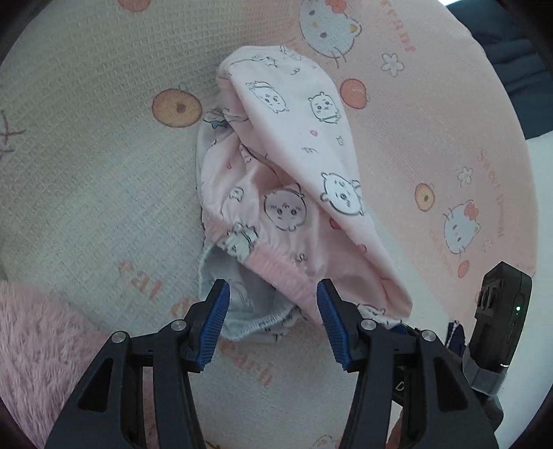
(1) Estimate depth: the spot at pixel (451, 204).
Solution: 39.0 centimeters
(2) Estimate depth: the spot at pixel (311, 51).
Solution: 30.8 centimeters
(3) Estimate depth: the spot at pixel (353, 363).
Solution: 6.2 centimeters
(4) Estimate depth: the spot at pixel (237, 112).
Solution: 16.1 centimeters
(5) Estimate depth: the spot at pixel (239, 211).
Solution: 14.1 centimeters
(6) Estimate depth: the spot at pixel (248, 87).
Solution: 15.3 centimeters
